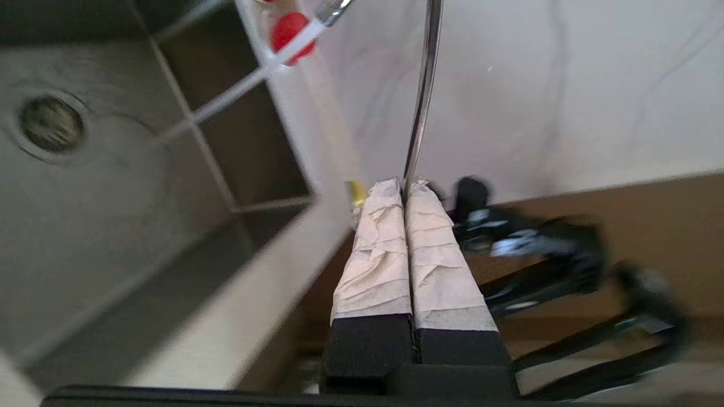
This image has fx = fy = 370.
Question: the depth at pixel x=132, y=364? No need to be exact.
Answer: Approximately 42 centimetres.

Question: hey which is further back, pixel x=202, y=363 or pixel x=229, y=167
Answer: My answer is pixel x=229, y=167.

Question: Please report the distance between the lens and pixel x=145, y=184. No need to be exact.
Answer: Somewhere near 68 centimetres.

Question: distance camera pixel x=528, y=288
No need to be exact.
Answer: Approximately 72 centimetres.

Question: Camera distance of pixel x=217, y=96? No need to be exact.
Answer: Depth: 75 centimetres.

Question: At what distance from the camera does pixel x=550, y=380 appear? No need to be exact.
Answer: Roughly 40 centimetres.

